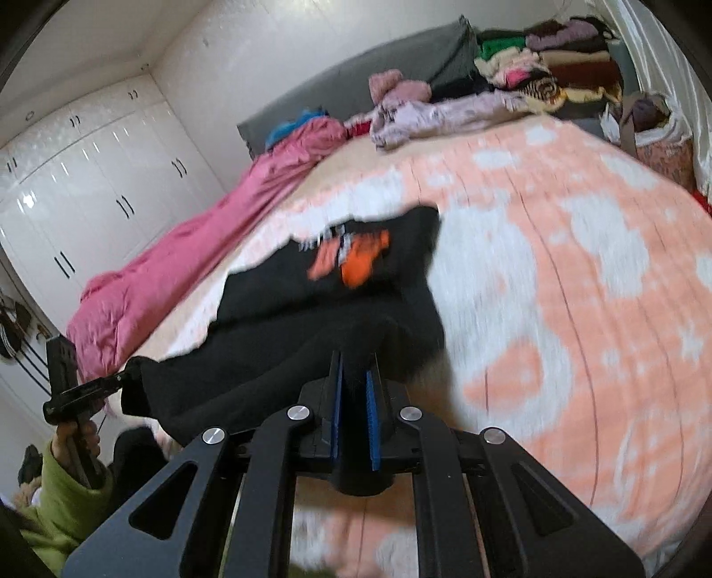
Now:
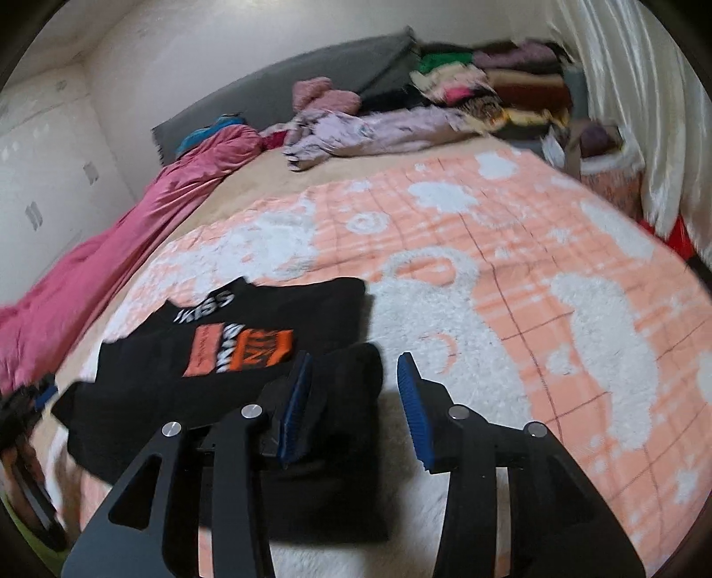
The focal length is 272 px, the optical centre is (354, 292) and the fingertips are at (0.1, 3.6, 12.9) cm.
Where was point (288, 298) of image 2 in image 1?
[385, 223]
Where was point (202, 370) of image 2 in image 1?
[324, 271]
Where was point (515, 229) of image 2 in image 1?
[542, 173]
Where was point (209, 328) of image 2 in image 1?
[330, 244]
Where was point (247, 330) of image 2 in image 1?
[359, 235]
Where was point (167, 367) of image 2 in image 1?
[291, 280]
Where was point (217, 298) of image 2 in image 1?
[333, 229]
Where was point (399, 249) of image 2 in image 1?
[461, 192]
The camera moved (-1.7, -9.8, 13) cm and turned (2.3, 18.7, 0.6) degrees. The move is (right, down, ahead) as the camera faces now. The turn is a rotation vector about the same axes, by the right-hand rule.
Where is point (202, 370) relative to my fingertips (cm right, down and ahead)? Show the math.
In image 1: (324, 271)
Lens distortion: too large to triangulate
Depth by eye ~ 22.4 cm
Right of the camera ~ -14.6 cm
Down from the camera ~ 7.5 cm
Offset = (right, down, depth) - fingertips = (-14.6, 7.5, 22.4) - (0.1, 3.6, 12.9) = (-14.7, 3.9, 9.5) cm
Is that point where the fingertips would close? no
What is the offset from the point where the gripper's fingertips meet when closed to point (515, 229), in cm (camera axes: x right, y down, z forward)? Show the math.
In image 1: (542, 173)
Lens distortion: too large to triangulate
Depth by eye ~ 27.9 cm
Right of the camera ~ 19.2 cm
Down from the camera ~ -7.5 cm
Offset = (right, down, depth) - fingertips = (19.2, -7.5, 27.9) - (0.1, 3.6, 12.9) = (19.1, -11.1, 15.0) cm
Is that point where the fingertips would close? no
